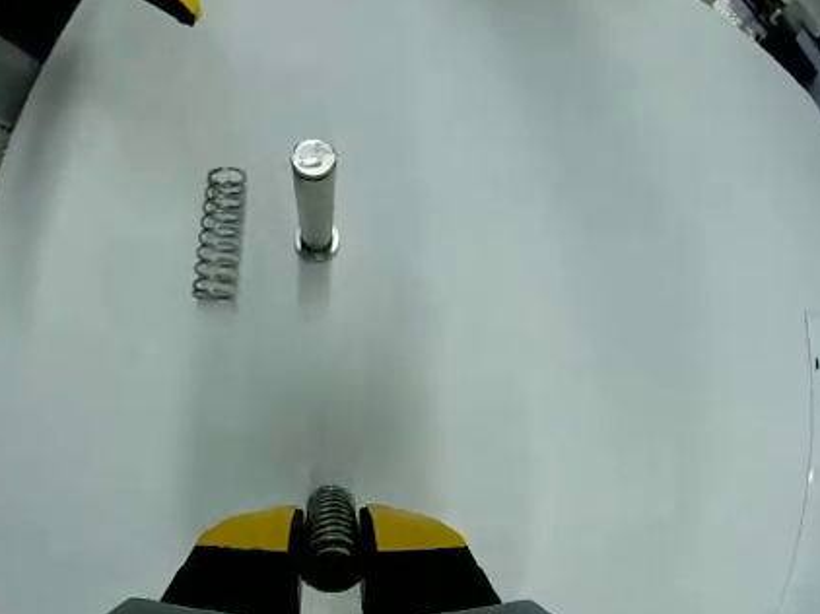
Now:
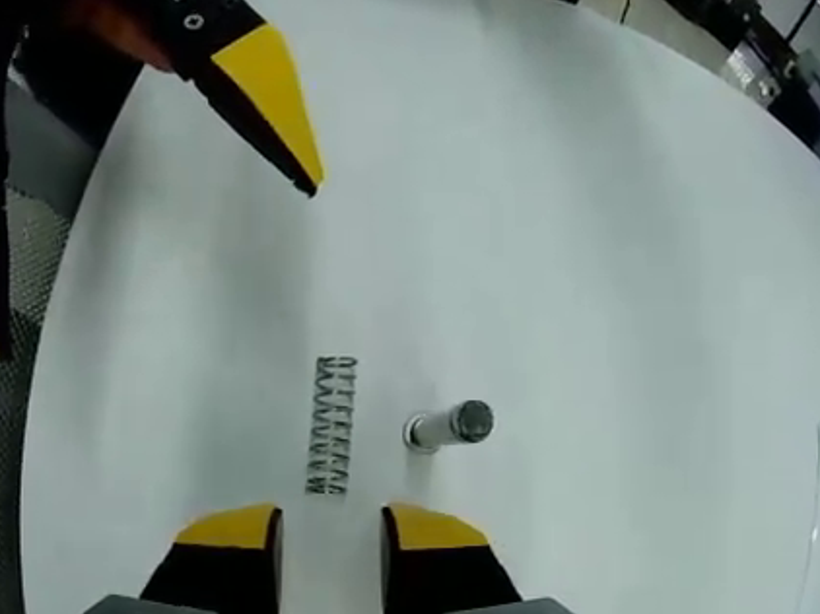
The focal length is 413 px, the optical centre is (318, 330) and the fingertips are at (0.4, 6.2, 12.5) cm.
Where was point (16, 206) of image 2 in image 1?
out of view
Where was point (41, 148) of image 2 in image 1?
out of view
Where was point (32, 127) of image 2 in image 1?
out of view
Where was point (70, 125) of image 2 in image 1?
[16, 44]
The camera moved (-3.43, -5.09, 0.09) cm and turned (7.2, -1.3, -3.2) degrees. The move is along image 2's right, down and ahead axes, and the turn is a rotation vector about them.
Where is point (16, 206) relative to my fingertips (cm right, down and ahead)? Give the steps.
Match in image 1: out of view, so can't triangulate
Depth by eye ~ 18.4 cm
Right of the camera ~ -17.5 cm
Down from the camera ~ -7.2 cm
Offset = (right, down, depth) - fingertips = (-17.5, -7.2, 18.4) - (0.4, 6.2, 12.5) = (-17.9, -13.4, 5.9) cm
Between the fingers? no
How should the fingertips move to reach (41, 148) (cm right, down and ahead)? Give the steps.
Match in image 1: out of view, so can't triangulate
Depth by eye ~ 18.4 cm
Right of the camera ~ -16.2 cm
Down from the camera ~ -10.6 cm
Offset = (right, down, depth) - fingertips = (-16.2, -10.6, 18.4) - (0.4, 6.2, 12.5) = (-16.6, -16.8, 5.9) cm
Between the fingers? no
